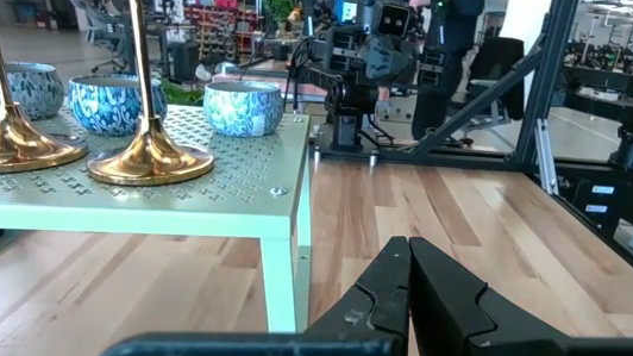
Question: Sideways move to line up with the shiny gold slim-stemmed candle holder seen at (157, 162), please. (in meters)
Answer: Left by 0.125 meters.

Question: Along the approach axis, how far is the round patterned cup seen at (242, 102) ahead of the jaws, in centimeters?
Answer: 19.5 centimeters.

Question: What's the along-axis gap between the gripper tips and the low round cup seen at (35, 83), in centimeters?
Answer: 19.8 centimeters.

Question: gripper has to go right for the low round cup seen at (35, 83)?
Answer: No.

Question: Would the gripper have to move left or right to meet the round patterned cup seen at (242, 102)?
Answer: Left.

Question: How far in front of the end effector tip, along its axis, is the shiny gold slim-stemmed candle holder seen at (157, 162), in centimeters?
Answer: 10.1 centimeters.

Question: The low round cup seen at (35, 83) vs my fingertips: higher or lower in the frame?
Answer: Higher.

